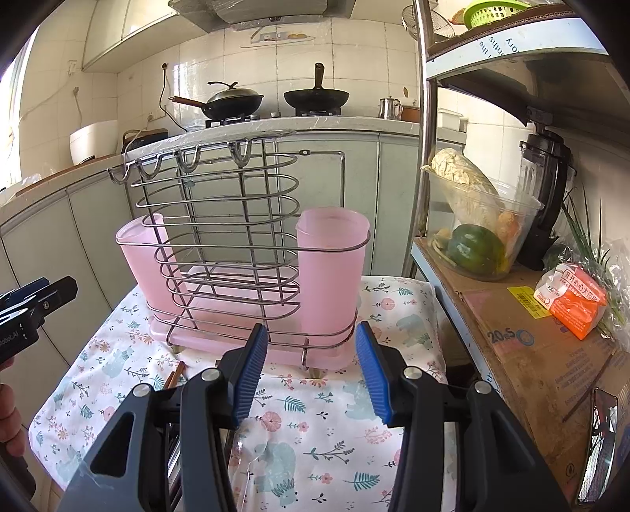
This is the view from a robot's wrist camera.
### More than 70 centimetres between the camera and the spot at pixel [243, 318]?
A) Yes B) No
B

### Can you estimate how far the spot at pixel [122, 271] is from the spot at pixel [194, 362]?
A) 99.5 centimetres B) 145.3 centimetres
A

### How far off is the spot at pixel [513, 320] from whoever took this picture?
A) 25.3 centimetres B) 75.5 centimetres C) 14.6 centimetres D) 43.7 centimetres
A

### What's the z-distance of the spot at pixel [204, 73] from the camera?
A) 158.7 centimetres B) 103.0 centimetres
B

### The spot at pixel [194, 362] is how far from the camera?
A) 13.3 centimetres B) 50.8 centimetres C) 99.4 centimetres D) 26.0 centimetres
D

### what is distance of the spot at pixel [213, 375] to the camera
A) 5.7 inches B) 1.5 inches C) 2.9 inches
C

